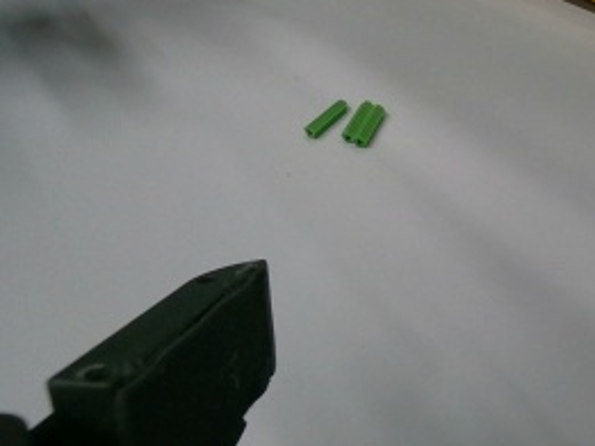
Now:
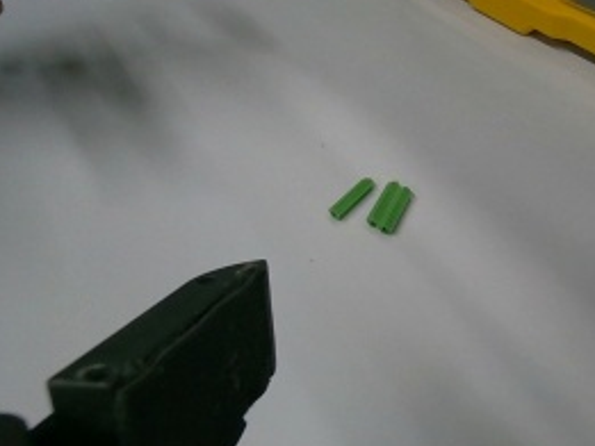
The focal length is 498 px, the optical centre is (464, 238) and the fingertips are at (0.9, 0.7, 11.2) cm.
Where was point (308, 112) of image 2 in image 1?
[280, 52]
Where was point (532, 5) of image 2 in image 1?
out of view
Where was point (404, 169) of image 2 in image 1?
[375, 91]
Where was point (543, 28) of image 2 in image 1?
out of view
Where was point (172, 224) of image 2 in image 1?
[146, 152]
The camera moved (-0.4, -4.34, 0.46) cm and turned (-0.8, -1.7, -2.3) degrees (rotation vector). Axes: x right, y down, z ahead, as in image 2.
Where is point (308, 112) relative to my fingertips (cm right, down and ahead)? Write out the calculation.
Match in image 1: (280, 52)
Lens distortion: small
Corrected for the turn = (280, 52) rotated by (0.8, 1.7, 2.3) degrees = (303, 39)
Disparity in y = 39 - 112 = -73 px
Pixels from centre = 39 - 238 = -199 px
Depth = (focal length * move down - pixels from centre * move ahead) / disparity = (498 * (-4.34) - (-199) * 0.46) / (-73) = (-2161.32 - (-91.54)) / (-73) = -2069.78 / (-73) = 28.4 cm
Right of the camera = (x - centre x) * depth / focal length = (308 - 464) * 28.4 / 498 = -8.9 cm
Down from the camera = (y - centre y) * depth / focal length = (112 - 238) * 28.4 / 498 = -7.2 cm
From the fingertips = (right, down, depth) - fingertips = (-8.9, -7.2, 28.4) - (0.9, 0.7, 11.2) = (-9.8, -7.9, 17.2) cm
Between the fingers? no
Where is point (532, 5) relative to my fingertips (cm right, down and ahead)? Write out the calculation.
Match in image 1: out of view, so can't triangulate
Depth by eye: about 28.7 cm
Right of the camera: about 4.0 cm
Down from the camera: about -13.6 cm
From the fingertips = (right, down, depth) - fingertips = (4.0, -13.6, 28.7) - (0.9, 0.7, 11.2) = (3.1, -14.3, 17.5) cm
Between the fingers? no
